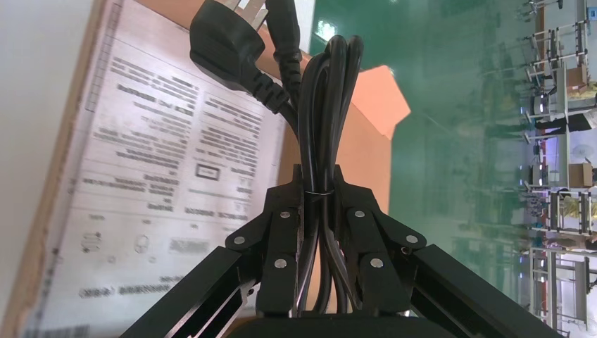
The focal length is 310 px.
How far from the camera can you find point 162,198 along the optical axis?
20.2 centimetres

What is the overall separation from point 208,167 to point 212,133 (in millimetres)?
27

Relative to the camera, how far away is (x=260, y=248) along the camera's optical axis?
0.331 feet

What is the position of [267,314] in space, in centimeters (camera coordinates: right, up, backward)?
(-0.8, -3.3, -7.1)

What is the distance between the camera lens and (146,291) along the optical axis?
0.192m

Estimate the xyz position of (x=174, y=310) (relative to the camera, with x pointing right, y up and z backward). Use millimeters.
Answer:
(-30, -33, -73)

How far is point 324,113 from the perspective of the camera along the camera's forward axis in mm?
119

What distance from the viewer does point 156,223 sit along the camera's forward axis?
199mm

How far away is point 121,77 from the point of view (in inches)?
7.41

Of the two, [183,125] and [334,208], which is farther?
[183,125]

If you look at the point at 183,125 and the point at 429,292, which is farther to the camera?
the point at 183,125

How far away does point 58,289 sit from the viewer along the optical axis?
162mm

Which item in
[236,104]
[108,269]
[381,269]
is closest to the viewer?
[381,269]

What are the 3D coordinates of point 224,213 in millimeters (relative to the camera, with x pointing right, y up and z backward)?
(-57, -31, -233)

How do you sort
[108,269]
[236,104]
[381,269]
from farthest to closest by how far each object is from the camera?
1. [236,104]
2. [108,269]
3. [381,269]

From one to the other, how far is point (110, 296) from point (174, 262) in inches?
1.57

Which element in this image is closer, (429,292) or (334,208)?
(429,292)

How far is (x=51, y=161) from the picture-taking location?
0.165m

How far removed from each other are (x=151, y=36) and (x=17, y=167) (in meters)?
0.110

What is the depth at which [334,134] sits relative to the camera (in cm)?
12.0

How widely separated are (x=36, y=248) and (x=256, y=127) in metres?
0.164

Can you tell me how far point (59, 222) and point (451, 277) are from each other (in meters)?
0.189

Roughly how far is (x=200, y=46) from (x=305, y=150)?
0.067 metres
